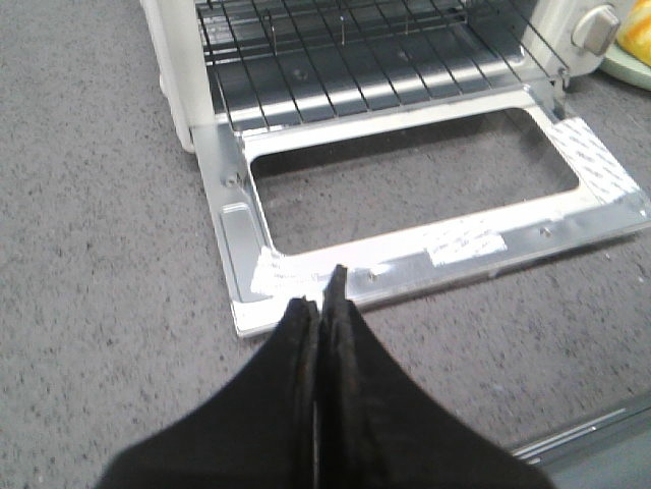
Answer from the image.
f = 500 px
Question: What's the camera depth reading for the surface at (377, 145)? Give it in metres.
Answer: 0.411 m

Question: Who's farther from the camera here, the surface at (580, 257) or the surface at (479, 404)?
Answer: the surface at (580, 257)

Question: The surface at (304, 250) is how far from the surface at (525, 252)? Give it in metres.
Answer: 0.143 m

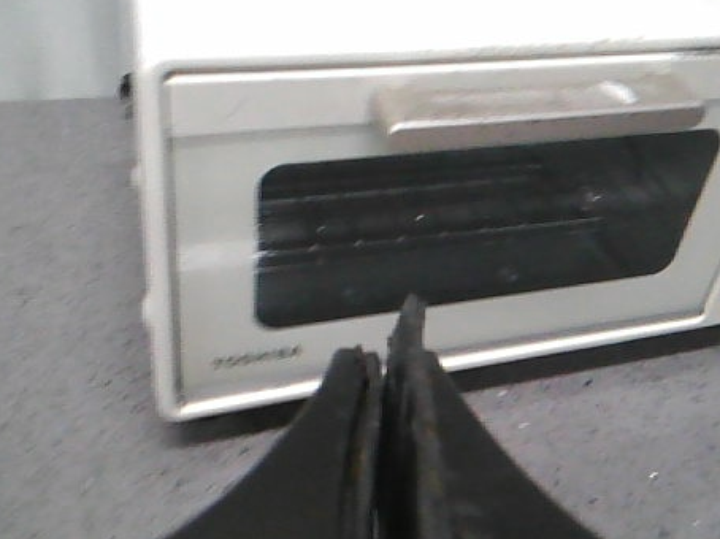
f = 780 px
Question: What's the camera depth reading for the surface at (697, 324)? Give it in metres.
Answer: 0.436 m

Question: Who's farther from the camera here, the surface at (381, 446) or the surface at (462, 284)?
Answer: the surface at (462, 284)

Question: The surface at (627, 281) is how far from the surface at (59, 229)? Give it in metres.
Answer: 0.357 m

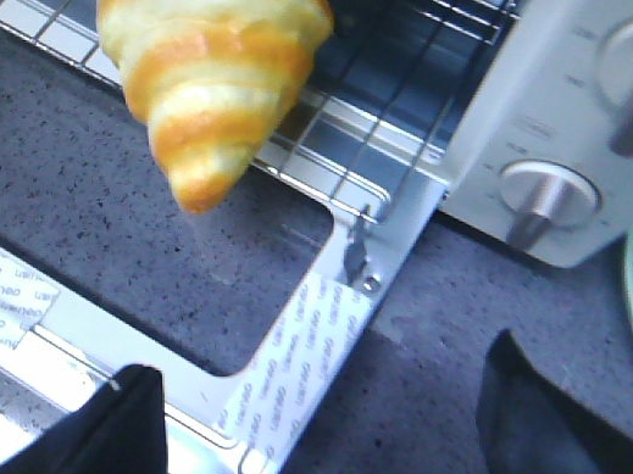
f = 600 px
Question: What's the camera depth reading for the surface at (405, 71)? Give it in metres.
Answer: 0.292 m

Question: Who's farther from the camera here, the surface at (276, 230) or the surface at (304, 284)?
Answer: the surface at (276, 230)

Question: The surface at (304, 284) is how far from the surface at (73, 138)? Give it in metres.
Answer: 0.149 m

